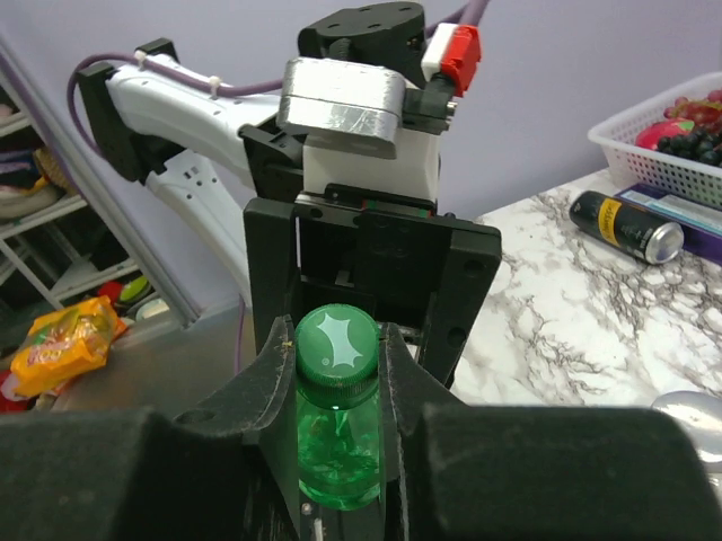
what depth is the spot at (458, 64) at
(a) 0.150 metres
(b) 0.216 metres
a
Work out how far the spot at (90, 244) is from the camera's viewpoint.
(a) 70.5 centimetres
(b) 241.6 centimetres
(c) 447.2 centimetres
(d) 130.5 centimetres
b
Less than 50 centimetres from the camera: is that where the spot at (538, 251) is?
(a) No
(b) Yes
a
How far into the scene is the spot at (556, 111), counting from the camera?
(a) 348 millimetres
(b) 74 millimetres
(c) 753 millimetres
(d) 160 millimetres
c
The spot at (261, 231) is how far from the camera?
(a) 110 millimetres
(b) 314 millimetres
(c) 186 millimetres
c
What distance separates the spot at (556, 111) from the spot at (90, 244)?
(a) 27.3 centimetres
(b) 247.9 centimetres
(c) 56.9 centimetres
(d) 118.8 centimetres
b
